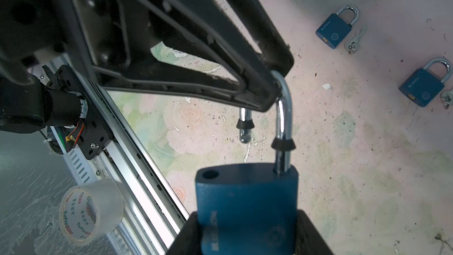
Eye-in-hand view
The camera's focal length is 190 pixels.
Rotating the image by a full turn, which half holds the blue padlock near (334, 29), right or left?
right
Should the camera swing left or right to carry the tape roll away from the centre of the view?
right
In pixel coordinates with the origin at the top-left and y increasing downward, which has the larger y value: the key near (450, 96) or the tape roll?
the tape roll
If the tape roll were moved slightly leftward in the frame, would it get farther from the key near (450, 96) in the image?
yes
